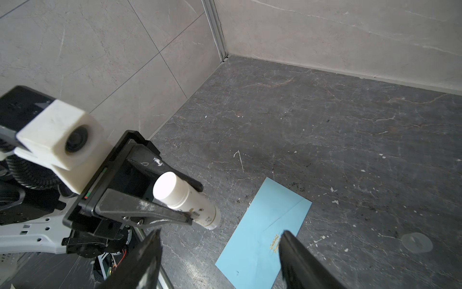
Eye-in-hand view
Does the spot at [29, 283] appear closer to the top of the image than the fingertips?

No.

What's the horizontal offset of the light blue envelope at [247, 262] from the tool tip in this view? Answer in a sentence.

To be in line with the light blue envelope at [247, 262], the fingertips should slide 5.8 cm right.

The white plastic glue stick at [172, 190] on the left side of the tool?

yes

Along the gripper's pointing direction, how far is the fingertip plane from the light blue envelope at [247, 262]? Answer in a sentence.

Looking down the gripper's axis, the fingertips are behind the light blue envelope at [247, 262] by 13.2 cm.

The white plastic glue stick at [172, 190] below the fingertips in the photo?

No.

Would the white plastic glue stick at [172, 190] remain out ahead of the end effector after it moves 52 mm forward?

no

